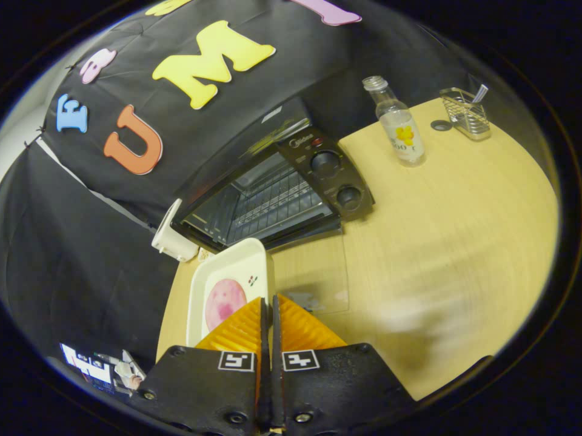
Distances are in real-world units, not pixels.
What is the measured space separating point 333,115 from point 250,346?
0.64 meters

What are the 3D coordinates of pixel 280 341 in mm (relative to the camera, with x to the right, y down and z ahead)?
(-3, 73, 83)

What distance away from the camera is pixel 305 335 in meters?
0.09

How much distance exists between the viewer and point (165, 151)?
0.60 meters

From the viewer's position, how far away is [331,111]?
51.2 cm

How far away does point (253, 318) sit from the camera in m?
0.11

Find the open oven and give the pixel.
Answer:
(271,194)

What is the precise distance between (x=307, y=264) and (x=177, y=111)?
0.67 metres

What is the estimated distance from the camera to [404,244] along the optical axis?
0.824 feet

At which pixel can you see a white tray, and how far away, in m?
(247, 263), 0.197 m

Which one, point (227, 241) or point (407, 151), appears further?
point (227, 241)

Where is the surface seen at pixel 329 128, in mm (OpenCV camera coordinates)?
(132, -324, 554)

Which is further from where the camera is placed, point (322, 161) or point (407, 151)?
point (407, 151)

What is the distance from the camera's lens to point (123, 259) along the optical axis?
0.69m

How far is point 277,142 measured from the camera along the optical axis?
221 millimetres

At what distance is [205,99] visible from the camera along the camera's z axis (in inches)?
18.55

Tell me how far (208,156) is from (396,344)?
77.9 centimetres

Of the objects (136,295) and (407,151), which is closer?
(407,151)

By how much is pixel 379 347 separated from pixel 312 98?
2.195ft
